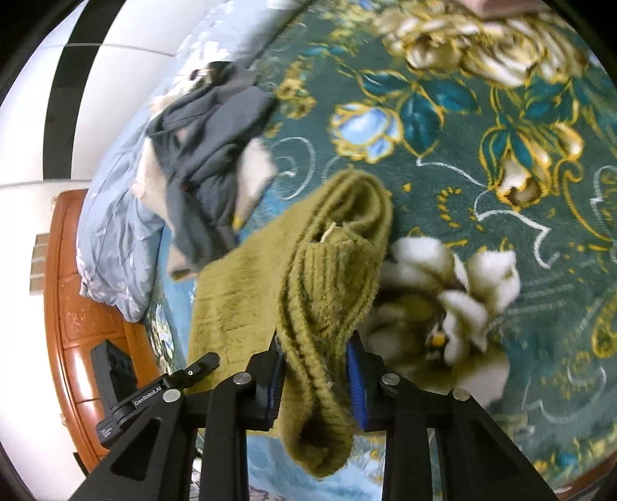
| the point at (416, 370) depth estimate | 7.4 inches |
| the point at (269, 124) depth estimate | 11.5 inches |
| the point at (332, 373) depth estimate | 4.0 inches |
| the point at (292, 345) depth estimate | 3.9 inches |
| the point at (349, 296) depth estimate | 4.7 inches |
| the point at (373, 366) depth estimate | 3.5 inches |
